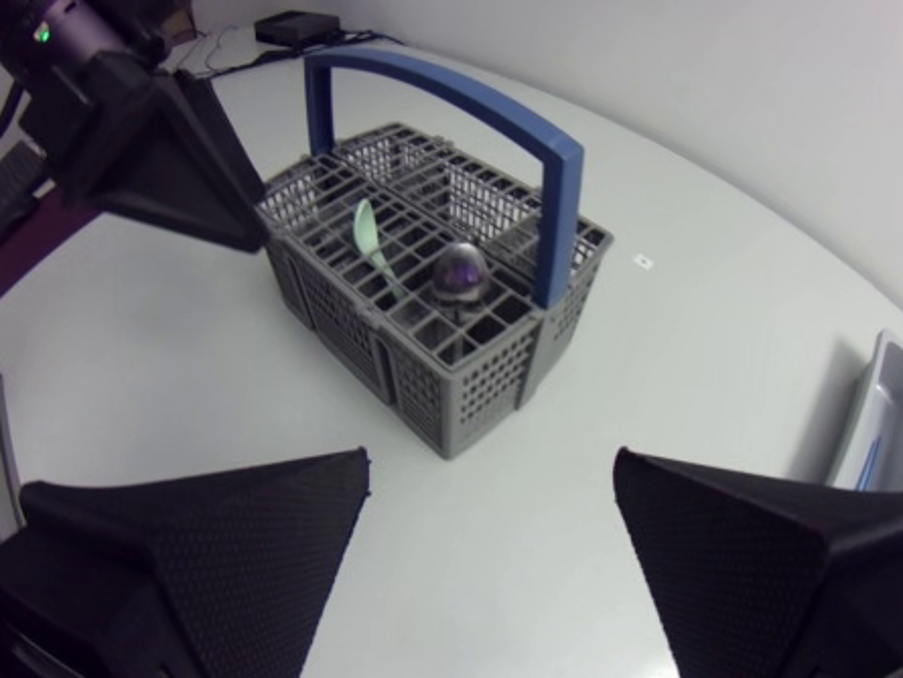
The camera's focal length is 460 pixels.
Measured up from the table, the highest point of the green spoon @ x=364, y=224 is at 144mm.
